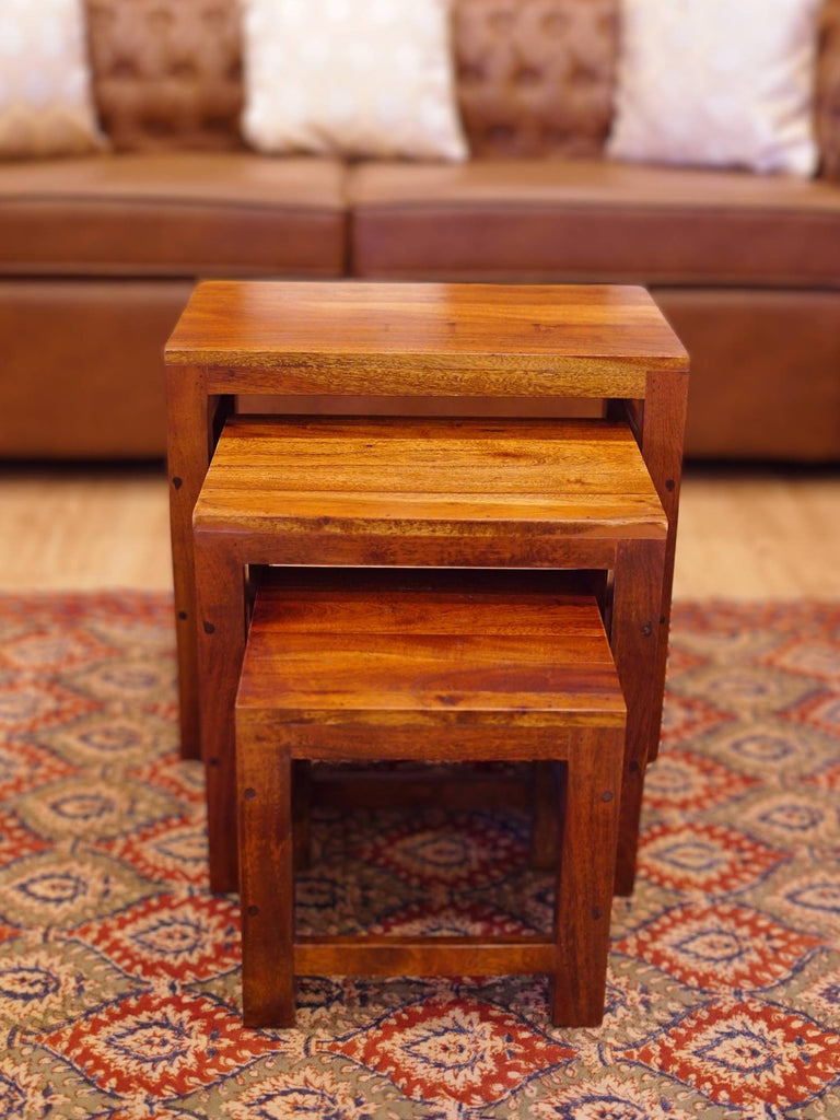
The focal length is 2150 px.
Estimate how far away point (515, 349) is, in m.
2.14
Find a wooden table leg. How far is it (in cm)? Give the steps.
Pixel: (667, 492)
Opposite edges: (651, 760), (667, 374)
Size in the image = √((667 - 651)² + (760 - 374)²) = 386 px
Real size ≈ 38.4 cm
Distance from the camera = focal length · real size / size in the image = 2150 · 38.4 / 386 = 213.9 cm
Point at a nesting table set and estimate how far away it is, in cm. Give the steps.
Pixel: (424, 584)
Opposite edges: (424, 287), (424, 970)
Size in the image = 970 - 287 = 683 px
Real size ≈ 64.4 cm
Distance from the camera = focal length · real size / size in the image = 2150 · 64.4 / 683 = 202.7 cm
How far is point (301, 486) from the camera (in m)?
2.02
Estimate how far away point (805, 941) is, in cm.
215.3
